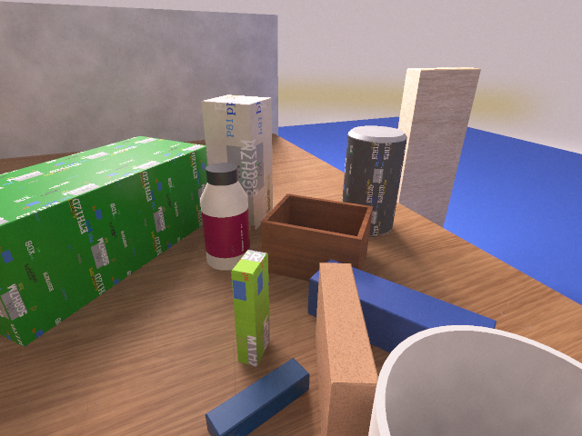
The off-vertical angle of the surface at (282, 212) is 1 degree.
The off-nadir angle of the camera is 63 degrees.
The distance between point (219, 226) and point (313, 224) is 112 millimeters.
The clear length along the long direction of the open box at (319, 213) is 87 millimeters.
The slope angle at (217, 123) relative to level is 90 degrees.
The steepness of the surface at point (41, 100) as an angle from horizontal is 90 degrees.
